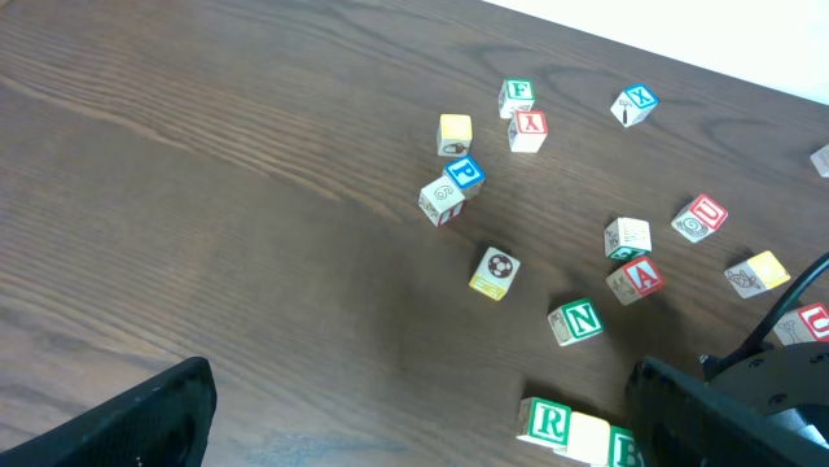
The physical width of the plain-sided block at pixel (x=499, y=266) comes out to 0.03 m.
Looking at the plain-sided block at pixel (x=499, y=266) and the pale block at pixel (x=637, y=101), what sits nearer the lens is the plain-sided block.
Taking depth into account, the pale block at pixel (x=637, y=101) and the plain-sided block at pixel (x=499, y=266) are 0.26 m apart.
